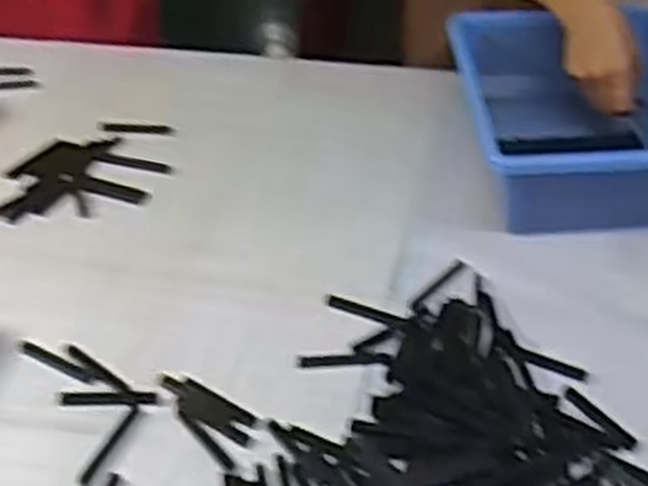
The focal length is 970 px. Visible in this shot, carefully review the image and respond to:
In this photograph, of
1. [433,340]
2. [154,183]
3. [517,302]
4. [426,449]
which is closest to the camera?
[426,449]

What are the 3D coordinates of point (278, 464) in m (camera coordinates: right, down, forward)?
(-0.033, 0.164, 0.727)

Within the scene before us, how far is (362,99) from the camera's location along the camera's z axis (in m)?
1.198

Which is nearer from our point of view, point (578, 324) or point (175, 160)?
point (578, 324)

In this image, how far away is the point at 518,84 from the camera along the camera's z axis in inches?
42.65

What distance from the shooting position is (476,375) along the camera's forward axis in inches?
30.42

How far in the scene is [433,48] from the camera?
1240 millimetres

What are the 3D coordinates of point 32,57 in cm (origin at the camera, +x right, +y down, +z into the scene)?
(-36.4, -23.3, 128.9)

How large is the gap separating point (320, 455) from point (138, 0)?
81.9 centimetres

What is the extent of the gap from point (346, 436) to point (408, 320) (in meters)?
0.137

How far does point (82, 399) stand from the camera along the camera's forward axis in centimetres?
79.9

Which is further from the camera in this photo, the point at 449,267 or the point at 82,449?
the point at 449,267

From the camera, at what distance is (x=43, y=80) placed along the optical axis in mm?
1238

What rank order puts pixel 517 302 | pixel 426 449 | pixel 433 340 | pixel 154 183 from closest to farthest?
pixel 426 449 → pixel 433 340 → pixel 517 302 → pixel 154 183

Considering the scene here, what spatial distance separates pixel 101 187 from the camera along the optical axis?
1047 mm

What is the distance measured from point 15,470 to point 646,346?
522 millimetres

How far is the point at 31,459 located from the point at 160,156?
0.428 metres

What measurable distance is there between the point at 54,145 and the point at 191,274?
289 mm

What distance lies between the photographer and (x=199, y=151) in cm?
109.8

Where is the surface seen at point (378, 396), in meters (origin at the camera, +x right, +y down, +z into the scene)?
(0.043, 0.121, 0.766)

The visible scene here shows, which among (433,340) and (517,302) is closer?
(433,340)

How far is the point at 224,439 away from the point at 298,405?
62mm

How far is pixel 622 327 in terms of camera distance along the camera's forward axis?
854 millimetres
